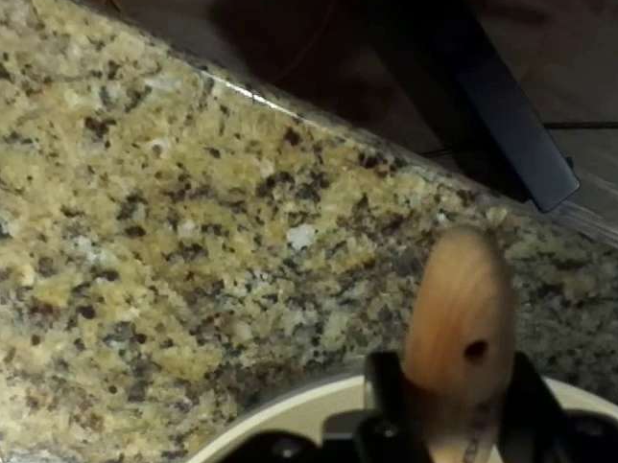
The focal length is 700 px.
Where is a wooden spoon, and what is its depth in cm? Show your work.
Pixel: (460, 331)
Edges: (404, 349), (510, 372)
Size in the image = √((510 − 404)² + (372 − 349)²) = 108 px
Actual size ≈ 2.3 cm
Depth = focal length × actual size / size in the image = 700 × 2.3 / 108 = 14.9 cm
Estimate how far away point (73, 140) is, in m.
0.311
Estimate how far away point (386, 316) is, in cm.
33.0
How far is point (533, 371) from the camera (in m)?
0.161
